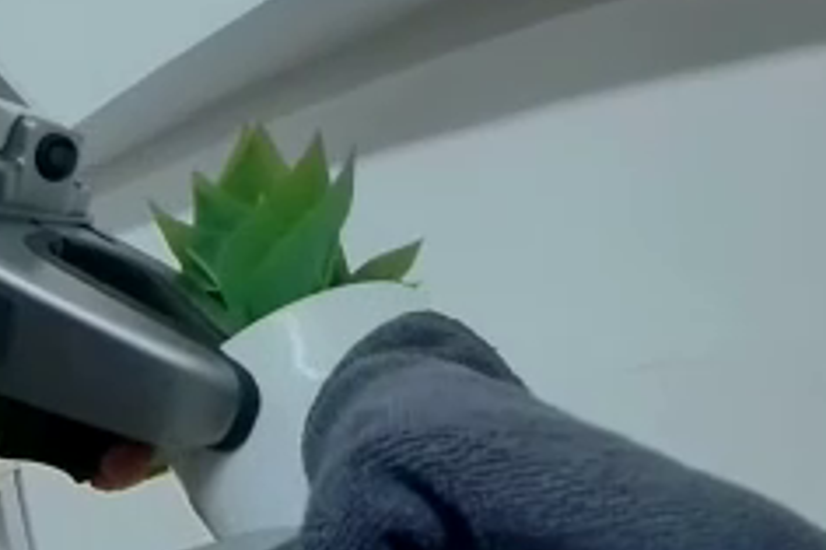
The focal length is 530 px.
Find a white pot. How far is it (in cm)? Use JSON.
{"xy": [253, 485], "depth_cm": 12.4}
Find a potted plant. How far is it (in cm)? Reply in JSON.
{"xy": [260, 260], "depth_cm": 15.7}
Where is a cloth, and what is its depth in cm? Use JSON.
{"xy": [596, 506], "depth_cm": 8.1}
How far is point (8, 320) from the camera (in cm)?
11.6
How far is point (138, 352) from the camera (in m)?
0.119
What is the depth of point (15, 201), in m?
0.158
